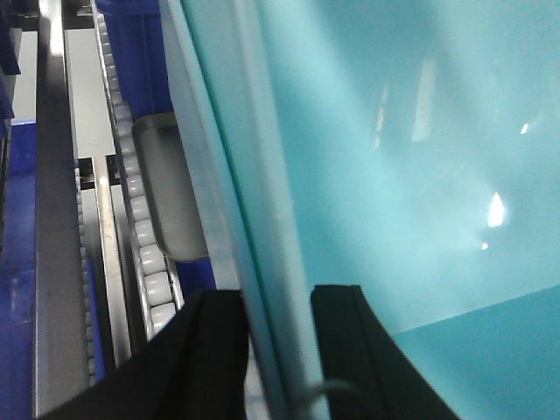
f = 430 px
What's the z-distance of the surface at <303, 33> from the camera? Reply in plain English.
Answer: The surface at <303, 33> sits 22.3 centimetres from the camera.
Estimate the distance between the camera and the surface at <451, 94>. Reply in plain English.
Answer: Seen from the camera, the surface at <451, 94> lies at a depth of 22.5 centimetres.
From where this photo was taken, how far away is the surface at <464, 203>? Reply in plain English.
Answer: The distance between the lens and the surface at <464, 203> is 22.5 centimetres.
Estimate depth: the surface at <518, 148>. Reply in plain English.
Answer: The estimated depth of the surface at <518, 148> from the camera is 23.1 centimetres.
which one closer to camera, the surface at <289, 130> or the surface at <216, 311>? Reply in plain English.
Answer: Between the surface at <289, 130> and the surface at <216, 311>, the one that comes first in depth is the surface at <216, 311>.
